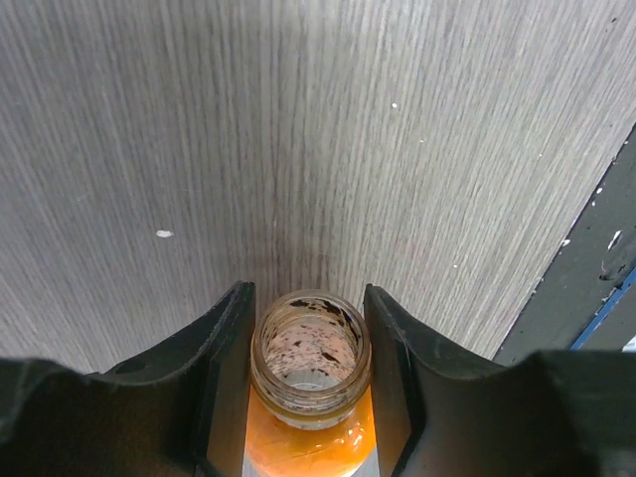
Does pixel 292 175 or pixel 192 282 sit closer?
pixel 292 175

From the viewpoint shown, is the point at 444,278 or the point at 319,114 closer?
the point at 319,114

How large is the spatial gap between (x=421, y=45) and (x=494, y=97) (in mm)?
36

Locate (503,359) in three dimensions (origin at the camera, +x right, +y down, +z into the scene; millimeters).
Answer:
(125, 81, 263)

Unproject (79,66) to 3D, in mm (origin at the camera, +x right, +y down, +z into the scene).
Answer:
(-67, -49, 108)

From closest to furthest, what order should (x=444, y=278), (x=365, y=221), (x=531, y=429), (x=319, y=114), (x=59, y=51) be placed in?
(x=531, y=429) → (x=59, y=51) → (x=319, y=114) → (x=365, y=221) → (x=444, y=278)

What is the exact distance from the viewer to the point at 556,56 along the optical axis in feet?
0.44

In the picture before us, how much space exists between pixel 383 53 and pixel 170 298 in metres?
0.13

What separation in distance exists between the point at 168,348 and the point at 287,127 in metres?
0.08

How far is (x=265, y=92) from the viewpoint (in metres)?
0.12

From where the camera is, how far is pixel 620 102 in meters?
0.15

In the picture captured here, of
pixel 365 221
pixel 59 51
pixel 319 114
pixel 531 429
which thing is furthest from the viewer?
pixel 365 221

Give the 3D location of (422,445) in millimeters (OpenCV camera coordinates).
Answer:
(18, 36, 69)

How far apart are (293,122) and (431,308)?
0.431ft

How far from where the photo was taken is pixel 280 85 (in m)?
0.12

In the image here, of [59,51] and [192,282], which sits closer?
[59,51]

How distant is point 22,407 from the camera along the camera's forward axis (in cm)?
3.2

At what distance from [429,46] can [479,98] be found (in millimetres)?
29

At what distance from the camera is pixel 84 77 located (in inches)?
4.32

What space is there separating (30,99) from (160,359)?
0.292 ft

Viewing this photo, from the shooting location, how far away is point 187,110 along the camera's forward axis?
12.1 centimetres

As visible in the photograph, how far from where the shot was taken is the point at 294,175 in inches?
5.64

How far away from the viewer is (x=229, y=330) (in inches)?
3.80
